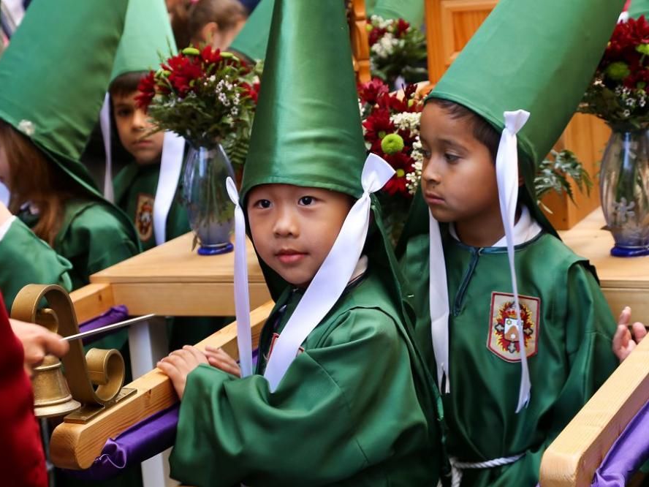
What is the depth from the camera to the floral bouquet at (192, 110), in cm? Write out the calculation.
Edge pixels: (141, 80), (251, 124)
Actual span parallel to the image plane ≈ 18.5 cm
Apparent span = √((251 - 141)² + (124 - 80)²) = 118 px
Focal length ≈ 2140 px
Distance from the camera = focal length × actual span / apparent span = 2140 × 18.5 / 118 = 335.5 cm
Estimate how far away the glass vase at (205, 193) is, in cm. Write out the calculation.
Edge pixels: (206, 147), (208, 255)
Actual span parallel to the image plane ≈ 17.3 cm
Apparent span = √((208 - 206)² + (255 - 147)²) = 108 px
Distance from the camera = focal length × actual span / apparent span = 2140 × 17.3 / 108 = 342.8 cm
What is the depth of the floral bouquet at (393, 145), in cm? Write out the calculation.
Edge pixels: (394, 90), (394, 241)
Actual span parallel to the image plane ≈ 21.6 cm
Apparent span = 241 - 90 = 151 px
Distance from the camera = focal length × actual span / apparent span = 2140 × 21.6 / 151 = 306.1 cm
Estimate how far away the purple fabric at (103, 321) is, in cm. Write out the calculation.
Edge pixels: (82, 340), (129, 315)
Actual span parallel to the image plane ≈ 8.1 cm
Apparent span = √((129 - 82)² + (340 - 315)²) = 53 px
Distance from the camera = focal length × actual span / apparent span = 2140 × 8.1 / 53 = 327.1 cm
